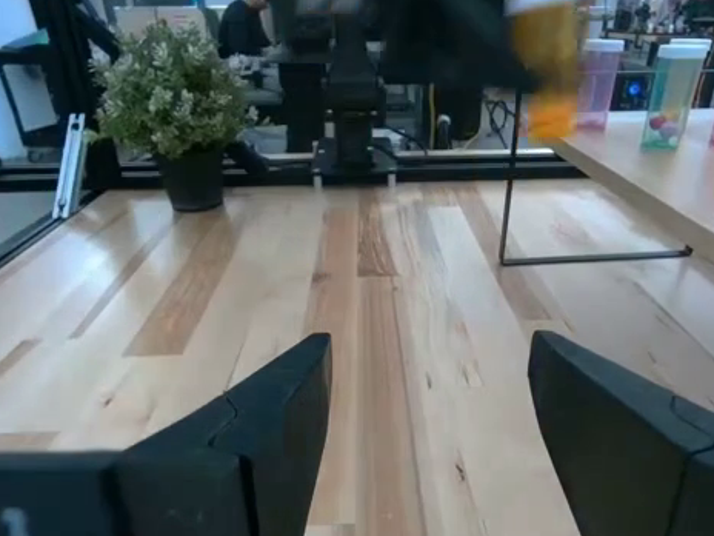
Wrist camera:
The tabletop at (350, 344) is less than 0.9 metres from camera, true? Answer yes or no.
Yes

what is distance of point (608, 219) to the camera
Around 0.591 metres.

Measure how far point (647, 224) and the tabletop at (350, 344) are from each other.
Roughly 0.412 metres in a straight line.

I'd like to know the distance between point (122, 167) and point (302, 176).
Close to 0.275 metres.

Given 0.4 metres, is point (148, 196) nearer the camera than that? Answer yes or no.
No

